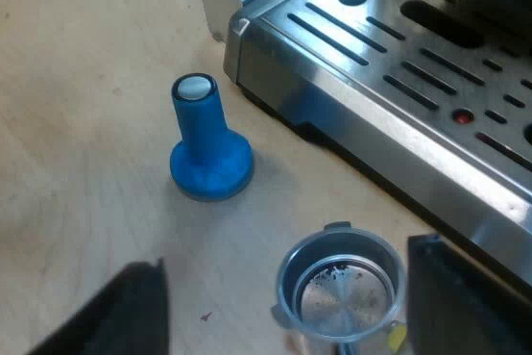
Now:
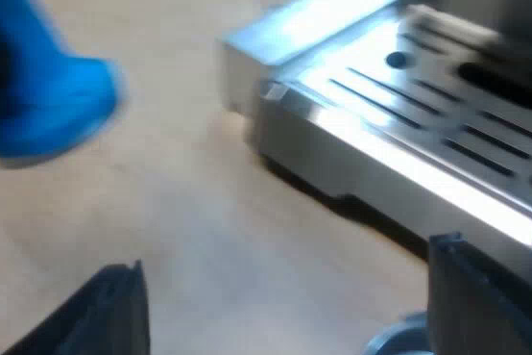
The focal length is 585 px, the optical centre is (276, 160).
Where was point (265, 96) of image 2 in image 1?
[238, 33]
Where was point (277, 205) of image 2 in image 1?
[250, 128]
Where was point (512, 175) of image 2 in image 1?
[437, 109]
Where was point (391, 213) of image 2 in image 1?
[339, 138]
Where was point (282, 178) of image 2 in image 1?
[257, 104]
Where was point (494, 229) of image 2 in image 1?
[414, 155]
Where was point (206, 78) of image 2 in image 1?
[195, 6]
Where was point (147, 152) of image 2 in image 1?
[140, 79]
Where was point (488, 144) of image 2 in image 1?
[422, 81]
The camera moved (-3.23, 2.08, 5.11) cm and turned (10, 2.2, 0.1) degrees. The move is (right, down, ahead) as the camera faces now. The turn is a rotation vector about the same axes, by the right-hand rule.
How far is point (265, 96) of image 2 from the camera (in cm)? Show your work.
Same point in image 1: (238, 33)
Lens distortion: small
Without the rotation = (238, 33) rotated by (-10, -2.2, -0.1) degrees = (216, 137)
Parallax in x = 216 - 265 = -49 px
Pixels from centre = 216 - 276 = -60 px
Depth = (focal length * move right - pixels from centre * move ahead) / parallax = (585 * (-3.23) - (-60) * 5.11) / (-49) = (-1889.55 - (-306.6)) / (-49) = -1582.95 / (-49) = 32.3 cm
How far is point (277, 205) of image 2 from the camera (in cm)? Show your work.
Same point in image 1: (250, 128)
Lens distortion: small
Without the rotation = (250, 128) rotated by (-10, -2.2, -0.1) degrees = (227, 231)
Parallax in x = 227 - 277 = -50 px
Pixels from centre = 227 - 276 = -49 px
Depth = (focal length * move right - pixels from centre * move ahead) / parallax = (585 * (-3.23) - (-49) * 5.11) / (-50) = (-1889.55 - (-250.39)) / (-50) = -1639.16 / (-50) = 32.8 cm
